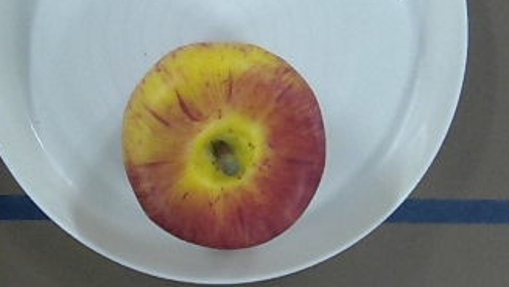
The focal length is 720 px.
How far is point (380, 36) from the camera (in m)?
0.284
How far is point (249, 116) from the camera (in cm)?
22.9
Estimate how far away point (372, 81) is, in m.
0.284
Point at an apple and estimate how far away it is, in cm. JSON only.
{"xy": [224, 134], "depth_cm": 23.0}
